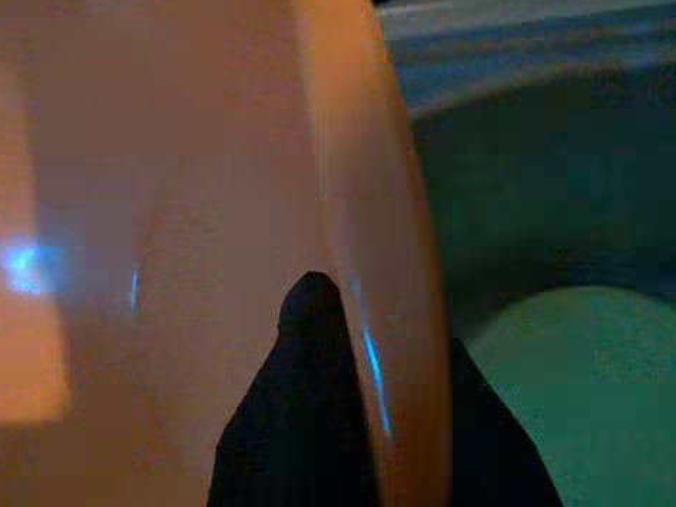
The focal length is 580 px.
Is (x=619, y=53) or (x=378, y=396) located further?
(x=619, y=53)

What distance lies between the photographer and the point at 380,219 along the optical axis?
0.06 meters

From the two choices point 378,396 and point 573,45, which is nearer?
point 378,396

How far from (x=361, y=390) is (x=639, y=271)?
0.34 meters

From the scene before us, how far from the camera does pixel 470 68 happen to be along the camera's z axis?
12.33 inches

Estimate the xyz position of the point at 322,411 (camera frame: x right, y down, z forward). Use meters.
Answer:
(-0.002, 0.017, 0.062)

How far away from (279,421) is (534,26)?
1.028ft

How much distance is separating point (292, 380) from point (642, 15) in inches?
12.14

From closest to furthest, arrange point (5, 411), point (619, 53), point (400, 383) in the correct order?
point (400, 383), point (5, 411), point (619, 53)

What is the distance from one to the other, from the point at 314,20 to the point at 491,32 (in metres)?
0.29

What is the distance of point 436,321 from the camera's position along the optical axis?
0.207 ft

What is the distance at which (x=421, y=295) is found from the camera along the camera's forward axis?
2.48 inches

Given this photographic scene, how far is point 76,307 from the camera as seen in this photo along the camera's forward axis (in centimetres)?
18.8

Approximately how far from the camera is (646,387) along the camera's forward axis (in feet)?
1.07

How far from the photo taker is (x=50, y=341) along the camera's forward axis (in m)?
0.19

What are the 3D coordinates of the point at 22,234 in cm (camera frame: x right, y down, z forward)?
(-10.8, -0.7, 18.9)

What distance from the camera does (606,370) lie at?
340 millimetres

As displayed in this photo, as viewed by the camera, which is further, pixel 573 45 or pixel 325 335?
pixel 573 45

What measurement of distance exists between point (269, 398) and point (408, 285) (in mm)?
20

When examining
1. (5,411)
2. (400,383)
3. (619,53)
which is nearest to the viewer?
(400,383)

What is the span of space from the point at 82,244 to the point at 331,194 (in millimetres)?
148

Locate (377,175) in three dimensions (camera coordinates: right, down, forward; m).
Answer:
(0.004, -0.009, 0.065)

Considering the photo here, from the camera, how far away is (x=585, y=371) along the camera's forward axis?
0.34m
